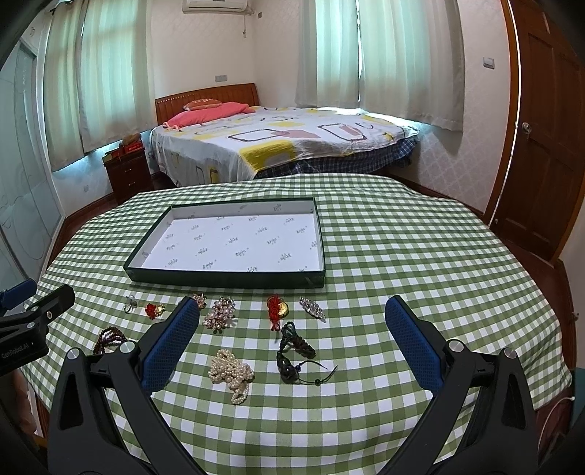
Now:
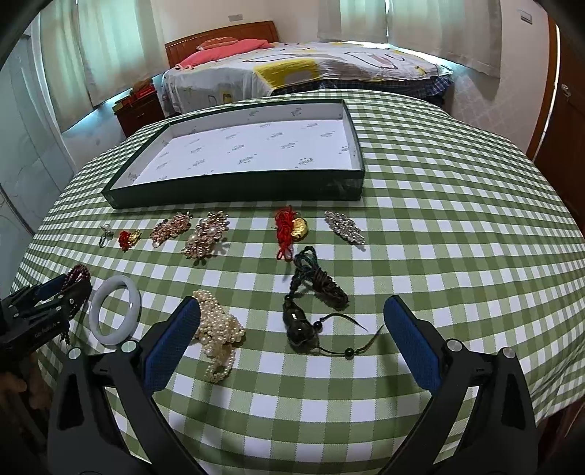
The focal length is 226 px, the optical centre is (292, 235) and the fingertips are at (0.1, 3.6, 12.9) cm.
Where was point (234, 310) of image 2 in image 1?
[246, 361]
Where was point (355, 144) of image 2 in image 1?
[321, 242]
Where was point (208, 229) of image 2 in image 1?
[222, 310]
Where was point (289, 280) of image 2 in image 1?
[278, 342]
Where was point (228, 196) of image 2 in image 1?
[232, 285]
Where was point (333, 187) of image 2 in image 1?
[305, 281]
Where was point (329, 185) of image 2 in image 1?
[302, 280]
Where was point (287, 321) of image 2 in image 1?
[279, 366]
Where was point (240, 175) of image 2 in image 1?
[241, 273]
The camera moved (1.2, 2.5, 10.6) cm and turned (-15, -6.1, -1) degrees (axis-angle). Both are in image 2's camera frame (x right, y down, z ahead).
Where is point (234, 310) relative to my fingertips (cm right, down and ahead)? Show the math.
In image 1: (246, 361)
Lens distortion: too large to triangulate
Depth ≈ 14.8 cm
Right of the camera ≈ -4.1 cm
Down from the camera ≈ 5.2 cm
Offset = (right, down, depth) − fingertips = (-4.1, 5.2, 14.8) − (0.1, 3.6, 12.9) = (-4.2, 1.6, 1.9) cm
Between the fingers? no
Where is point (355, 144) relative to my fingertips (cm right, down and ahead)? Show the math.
In image 1: (321, 242)
Lens distortion: too large to triangulate
Depth ≈ 21.8 cm
Right of the camera ≈ 6.6 cm
Down from the camera ≈ -9.6 cm
Offset = (right, down, depth) − fingertips = (6.6, -9.6, 21.8) − (0.1, 3.6, 12.9) = (6.5, -13.2, 8.9) cm
Between the fingers? no
